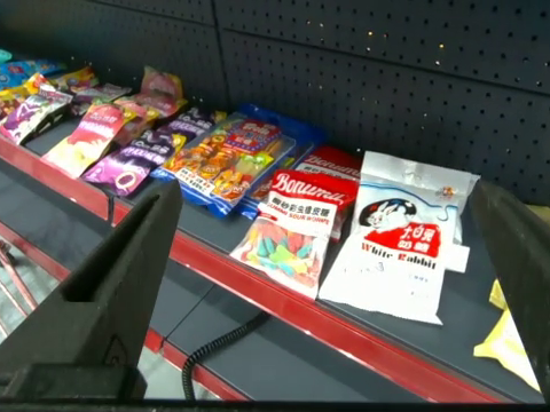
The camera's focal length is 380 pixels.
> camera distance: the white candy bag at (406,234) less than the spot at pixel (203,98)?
yes
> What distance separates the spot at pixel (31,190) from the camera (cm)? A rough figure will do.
Roughly 126 centimetres from the viewpoint.
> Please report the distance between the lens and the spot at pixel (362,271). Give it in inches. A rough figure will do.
17 inches from the camera.
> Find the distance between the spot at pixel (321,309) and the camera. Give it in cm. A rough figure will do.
Somewhere near 43 centimetres.
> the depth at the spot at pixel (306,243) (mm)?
The spot at pixel (306,243) sits about 466 millimetres away.
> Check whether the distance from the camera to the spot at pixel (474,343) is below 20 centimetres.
no
